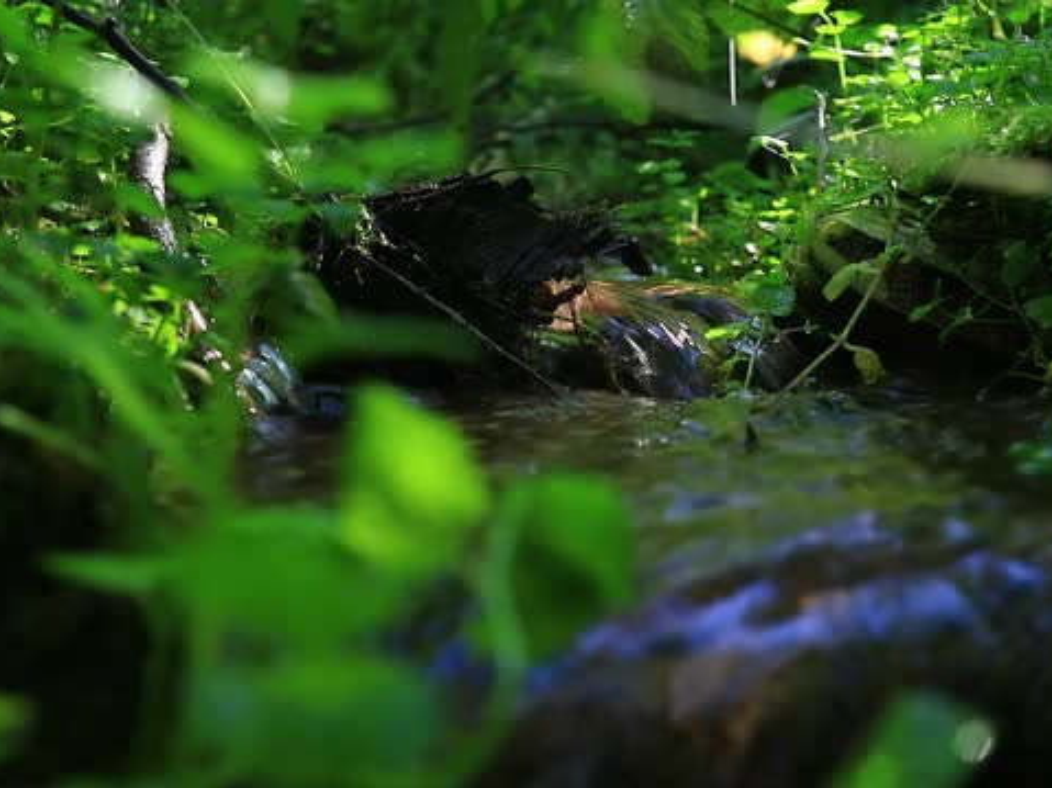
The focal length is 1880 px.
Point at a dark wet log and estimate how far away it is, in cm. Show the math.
Position in the image: (468, 253)
Endpoints: (323, 257), (635, 249)
Size in the image = √((635 − 323)² + (257 − 249)²) = 312 px
Physical size ≈ 29.3 cm
Depth = focal length × physical size / size in the image = 1880 × 29.3 / 312 = 176.6 cm
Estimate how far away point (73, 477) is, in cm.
106.7
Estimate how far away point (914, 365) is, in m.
1.825
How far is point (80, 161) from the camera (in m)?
1.578
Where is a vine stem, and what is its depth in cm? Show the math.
Position in the image: (840, 336)
Endpoints: (782, 396), (883, 264)
Size in the image = √((883 − 782)² + (396 − 264)²) = 166 px
Physical size ≈ 14.2 cm
Depth = focal length × physical size / size in the image = 1880 × 14.2 / 166 = 160.8 cm
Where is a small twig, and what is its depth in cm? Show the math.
Position in the image: (464, 323)
Endpoints: (365, 257), (563, 394)
Size in the image = √((563 − 365)² + (394 − 257)²) = 241 px
Physical size ≈ 20.9 cm
Depth = focal length × physical size / size in the image = 1880 × 20.9 / 241 = 163.0 cm
